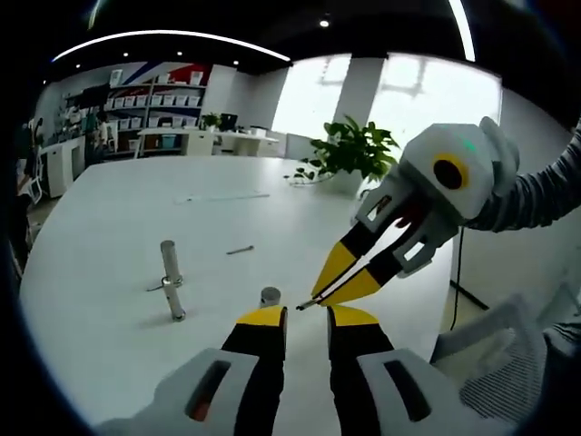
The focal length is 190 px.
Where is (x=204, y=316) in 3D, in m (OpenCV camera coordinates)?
(-0.117, 0.112, 0.189)

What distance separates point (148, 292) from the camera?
0.18 metres

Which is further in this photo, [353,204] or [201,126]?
[201,126]

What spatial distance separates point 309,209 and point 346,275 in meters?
0.28

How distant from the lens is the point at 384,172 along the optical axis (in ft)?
2.67

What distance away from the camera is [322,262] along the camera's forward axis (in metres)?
0.35

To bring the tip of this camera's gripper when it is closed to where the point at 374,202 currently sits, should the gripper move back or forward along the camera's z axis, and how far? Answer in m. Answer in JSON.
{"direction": "forward", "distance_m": 0.031}

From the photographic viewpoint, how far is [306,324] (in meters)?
0.22

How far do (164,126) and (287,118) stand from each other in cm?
303.1

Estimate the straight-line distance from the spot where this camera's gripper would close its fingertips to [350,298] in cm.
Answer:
3.7

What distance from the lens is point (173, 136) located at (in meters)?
3.40

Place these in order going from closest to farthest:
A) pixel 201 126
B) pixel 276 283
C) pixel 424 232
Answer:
pixel 424 232 → pixel 276 283 → pixel 201 126

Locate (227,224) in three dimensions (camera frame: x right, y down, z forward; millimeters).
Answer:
(-158, 4, 382)

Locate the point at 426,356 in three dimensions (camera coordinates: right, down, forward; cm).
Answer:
(18.4, 19.9, 19.0)

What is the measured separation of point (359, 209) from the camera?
5.83 inches

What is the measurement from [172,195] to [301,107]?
3.77m

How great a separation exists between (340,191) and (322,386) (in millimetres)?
816

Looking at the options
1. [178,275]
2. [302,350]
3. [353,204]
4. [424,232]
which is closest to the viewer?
[424,232]

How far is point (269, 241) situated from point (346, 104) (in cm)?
298.6

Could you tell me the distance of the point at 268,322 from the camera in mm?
84

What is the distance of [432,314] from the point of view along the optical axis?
274mm

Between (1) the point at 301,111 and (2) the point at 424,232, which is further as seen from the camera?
(1) the point at 301,111

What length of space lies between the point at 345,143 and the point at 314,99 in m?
3.13

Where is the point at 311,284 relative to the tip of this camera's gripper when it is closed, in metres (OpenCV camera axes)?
(0.011, 0.039, 0.177)

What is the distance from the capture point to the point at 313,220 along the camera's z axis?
20.26 inches

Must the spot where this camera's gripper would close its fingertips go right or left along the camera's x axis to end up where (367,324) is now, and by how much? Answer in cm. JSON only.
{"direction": "right", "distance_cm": 2.8}

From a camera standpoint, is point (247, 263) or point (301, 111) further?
point (301, 111)
